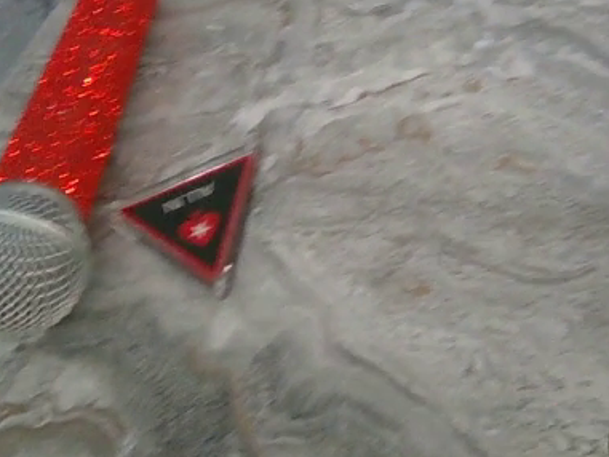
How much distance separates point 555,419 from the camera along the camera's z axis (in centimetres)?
17.5

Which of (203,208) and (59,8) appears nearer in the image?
(203,208)

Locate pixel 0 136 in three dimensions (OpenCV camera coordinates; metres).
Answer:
(-0.155, -0.047, 0.311)

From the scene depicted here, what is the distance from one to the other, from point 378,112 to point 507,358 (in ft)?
0.388

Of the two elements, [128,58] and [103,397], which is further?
[128,58]

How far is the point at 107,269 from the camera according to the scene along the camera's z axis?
242 mm

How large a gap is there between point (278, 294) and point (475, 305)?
0.213 feet

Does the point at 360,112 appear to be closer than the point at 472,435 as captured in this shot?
No

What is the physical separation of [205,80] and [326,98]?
0.217 ft

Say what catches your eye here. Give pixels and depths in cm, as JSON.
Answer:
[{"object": "black-and-red triangular tag", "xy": [194, 218], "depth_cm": 23.9}, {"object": "red glitter microphone", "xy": [77, 111], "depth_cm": 25.3}]

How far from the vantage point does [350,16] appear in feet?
1.018

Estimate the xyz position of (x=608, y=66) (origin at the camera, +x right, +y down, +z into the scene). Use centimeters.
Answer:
(12.2, -6.5, 25.1)

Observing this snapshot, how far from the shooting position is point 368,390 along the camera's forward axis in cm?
19.1

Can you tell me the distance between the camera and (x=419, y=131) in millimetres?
251

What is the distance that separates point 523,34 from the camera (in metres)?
0.274

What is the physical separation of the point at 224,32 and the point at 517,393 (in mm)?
232

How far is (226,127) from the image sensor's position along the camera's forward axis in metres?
0.279

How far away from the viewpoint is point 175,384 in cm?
20.6
